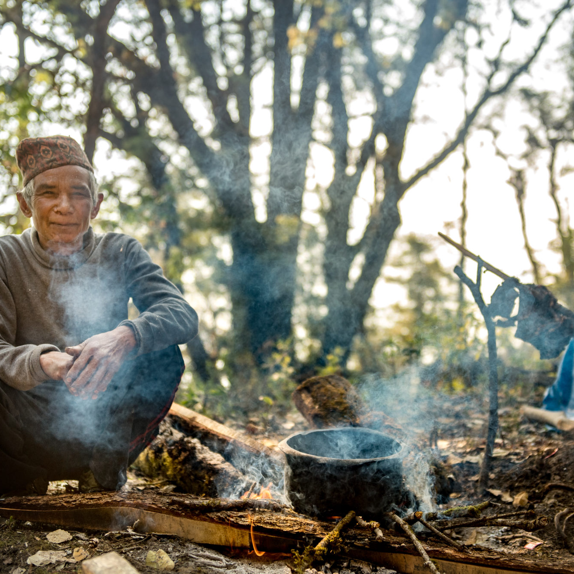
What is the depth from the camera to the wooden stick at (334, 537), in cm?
202.1
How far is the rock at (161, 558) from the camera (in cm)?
195.4
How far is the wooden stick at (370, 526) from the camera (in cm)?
214.3
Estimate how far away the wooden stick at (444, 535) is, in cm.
218.4
